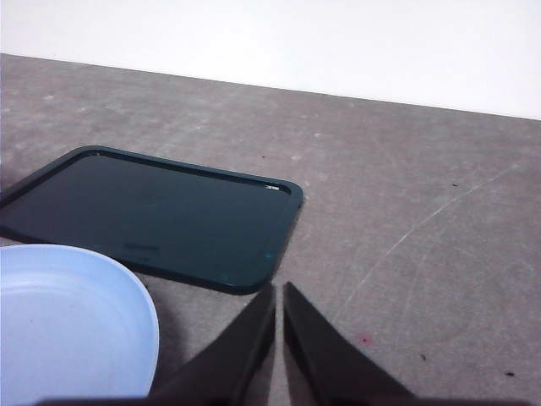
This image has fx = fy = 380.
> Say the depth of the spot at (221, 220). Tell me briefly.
The spot at (221, 220) sits 34.5 centimetres from the camera.
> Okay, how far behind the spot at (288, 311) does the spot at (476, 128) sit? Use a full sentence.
The depth of the spot at (476, 128) exceeds that of the spot at (288, 311) by 50.1 centimetres.
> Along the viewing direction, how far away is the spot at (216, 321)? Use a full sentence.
The z-distance from the camera to the spot at (216, 321) is 26.0 centimetres.
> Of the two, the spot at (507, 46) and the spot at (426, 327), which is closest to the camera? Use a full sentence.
Checking the spot at (507, 46) against the spot at (426, 327), the one with less depth is the spot at (426, 327).
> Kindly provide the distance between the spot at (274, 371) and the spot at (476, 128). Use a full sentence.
Between the spot at (274, 371) and the spot at (476, 128), the distance is 53.2 centimetres.
